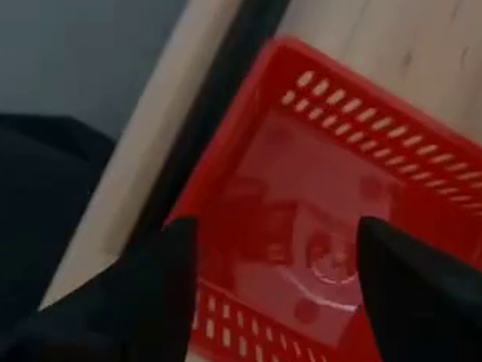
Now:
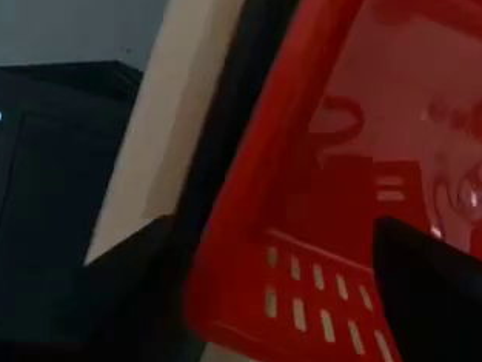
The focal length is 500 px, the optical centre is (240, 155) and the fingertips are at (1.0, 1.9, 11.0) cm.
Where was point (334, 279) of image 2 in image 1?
[236, 312]
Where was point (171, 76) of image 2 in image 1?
[137, 146]
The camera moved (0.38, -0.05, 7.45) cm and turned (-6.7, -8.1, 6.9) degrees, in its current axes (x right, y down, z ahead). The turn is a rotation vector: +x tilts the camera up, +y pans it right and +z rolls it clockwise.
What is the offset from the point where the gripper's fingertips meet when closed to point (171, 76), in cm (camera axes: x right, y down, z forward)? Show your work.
Match in image 1: (137, 146)
Lens distortion: small
With the camera's turn undone = (137, 146) rotated by (6.7, 8.1, -6.9) degrees = (205, 96)
Shift in x = 205 - 171 = 34 px
Pixels from centre = 205 - 240 = -35 px
Depth = (focal length * move right - pixels from centre * move ahead) / shift = (500 * 0.38 - (-35) * 7.45) / 34 = (190 - (-260.75)) / 34 = 450.75 / 34 = 13.3 cm
Right of the camera = (x - centre x) * depth / focal length = (171 - 240) * 13.3 / 500 = -1.8 cm
Down from the camera = (y - centre y) * depth / focal length = (76 - 155) * 13.3 / 500 = -2.1 cm
Offset = (right, down, depth) - fingertips = (-1.8, -2.1, 13.3) - (1.0, 1.9, 11.0) = (-2.8, -4.0, 2.3) cm
Between the fingers? no
